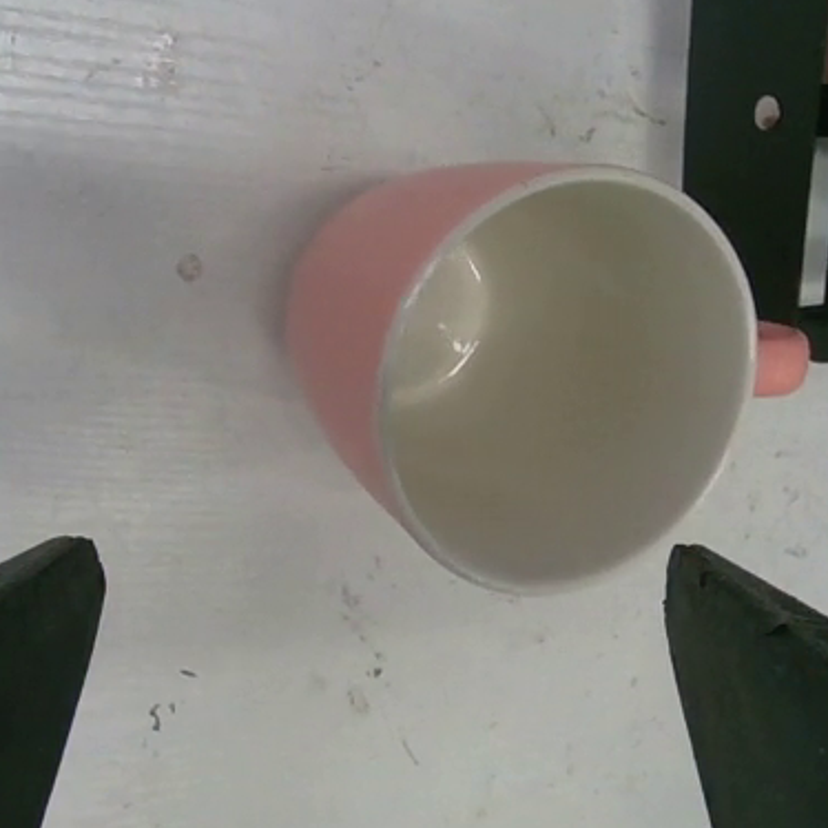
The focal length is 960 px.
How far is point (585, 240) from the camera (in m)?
0.215
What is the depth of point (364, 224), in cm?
21.0
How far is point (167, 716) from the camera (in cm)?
28.1
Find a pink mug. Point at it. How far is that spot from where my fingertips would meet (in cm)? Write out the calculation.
Where the fingertips would meet: at (380, 559), depth ≈ 14.9 cm
Pink mug: at (532, 348), depth ≈ 26.1 cm
Ahead = object depth - fingertip depth = 26.1 - 14.9 = 11.2 cm
Right of the fingertips ≈ 3.8 cm
Down from the fingertips ≈ -4.4 cm
Total distance = √(ahead² + right² + down²) = √(11.2² + 3.8² + (-4.4)²) = 12.6 cm
